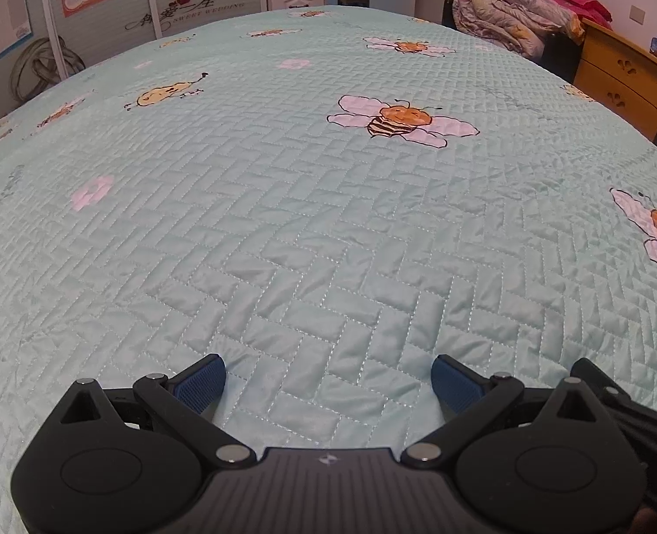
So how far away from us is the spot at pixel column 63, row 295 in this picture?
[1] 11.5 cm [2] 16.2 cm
2

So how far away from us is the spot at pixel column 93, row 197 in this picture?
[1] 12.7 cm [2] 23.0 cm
2

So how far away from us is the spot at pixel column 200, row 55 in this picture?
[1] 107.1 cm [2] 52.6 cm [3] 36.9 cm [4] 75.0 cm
2

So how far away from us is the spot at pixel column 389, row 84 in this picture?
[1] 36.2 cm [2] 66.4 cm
1

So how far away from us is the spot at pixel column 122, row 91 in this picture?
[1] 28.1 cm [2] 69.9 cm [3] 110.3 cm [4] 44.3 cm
4

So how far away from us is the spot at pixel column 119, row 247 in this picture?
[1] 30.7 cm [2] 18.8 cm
2

